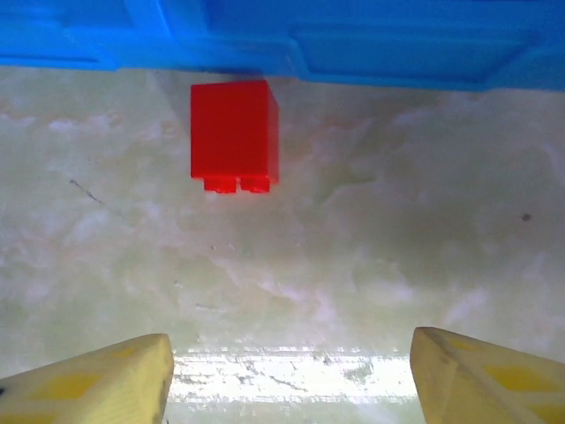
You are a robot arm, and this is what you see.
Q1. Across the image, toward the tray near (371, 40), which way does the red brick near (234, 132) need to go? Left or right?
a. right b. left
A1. a

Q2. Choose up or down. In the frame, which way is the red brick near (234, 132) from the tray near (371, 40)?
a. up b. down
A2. b

